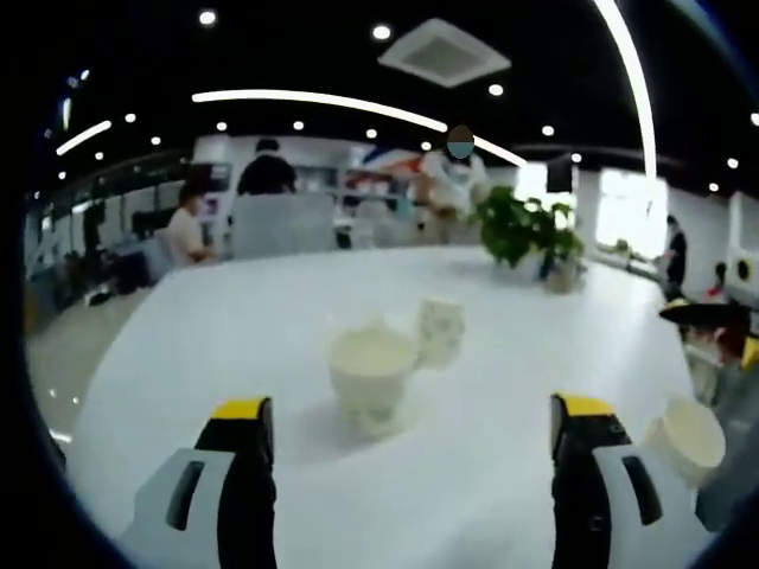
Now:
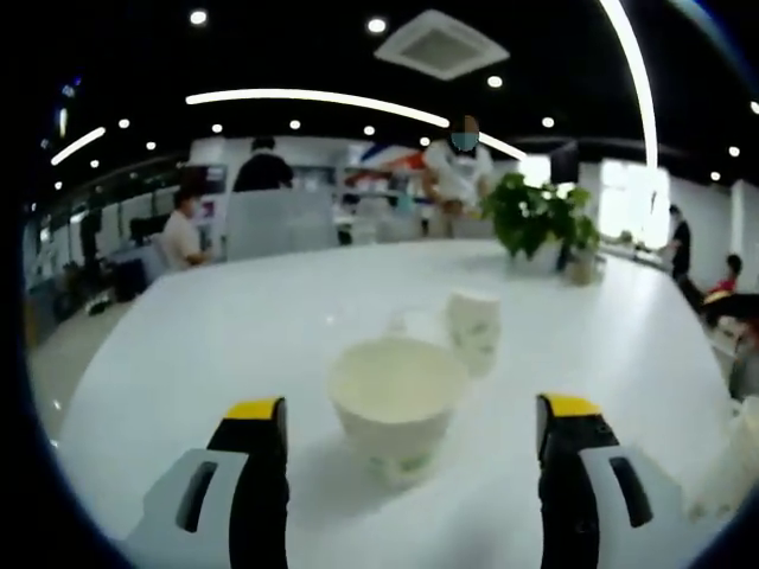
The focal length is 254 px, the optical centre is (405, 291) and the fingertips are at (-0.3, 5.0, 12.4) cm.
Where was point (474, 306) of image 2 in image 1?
[440, 307]
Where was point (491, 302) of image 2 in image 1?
[454, 305]
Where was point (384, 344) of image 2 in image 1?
[363, 333]
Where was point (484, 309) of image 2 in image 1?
[448, 310]
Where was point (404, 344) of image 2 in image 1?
[378, 333]
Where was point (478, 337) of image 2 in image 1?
[444, 333]
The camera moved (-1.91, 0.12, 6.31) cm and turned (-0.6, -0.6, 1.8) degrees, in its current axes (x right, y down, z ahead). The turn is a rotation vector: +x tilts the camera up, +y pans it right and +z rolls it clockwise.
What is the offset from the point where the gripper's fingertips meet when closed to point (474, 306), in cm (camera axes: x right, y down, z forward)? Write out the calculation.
Match in image 1: (440, 307)
Lens distortion: small
With the camera's turn undone = (440, 307) rotated by (0.6, 0.6, -1.8) degrees = (443, 303)
Parallax in x = 443 − 474 = -31 px
Pixels from centre = 443 − 405 = 38 px
Depth = (focal length × move right − pixels from centre × move ahead) / parallax = (254 × (-1.91) − 38 × 6.31) / (-31) = (-485.14 − 239.78) / (-31) = -724.92 / (-31) = 23.4 cm
Right of the camera ≈ 6.6 cm
Down from the camera ≈ 1.4 cm
From the fingertips = (right, down, depth) − fingertips = (6.6, 1.4, 23.4) − (-0.3, 5.0, 12.4) = (6.9, -3.6, 11.0) cm
Between the fingers? no
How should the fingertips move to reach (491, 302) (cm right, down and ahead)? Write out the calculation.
Match in image 1: (454, 305)
Lens distortion: small
With the camera's turn undone = (454, 305) rotated by (0.6, 0.6, -1.8) degrees = (457, 301)
Parallax in x = 457 − 491 = -34 px
Pixels from centre = 457 − 405 = 52 px
Depth = (focal length × move right − pixels from centre × move ahead) / parallax = (254 × (-1.91) − 52 × 6.31) / (-34) = (-485.14 − 328.12) / (-34) = -813.26 / (-34) = 23.9 cm
Right of the camera ≈ 8.5 cm
Down from the camera ≈ 1.1 cm
From the fingertips = (right, down, depth) − fingertips = (8.5, 1.1, 23.9) − (-0.3, 5.0, 12.4) = (8.8, -3.9, 11.5) cm
Between the fingers? no
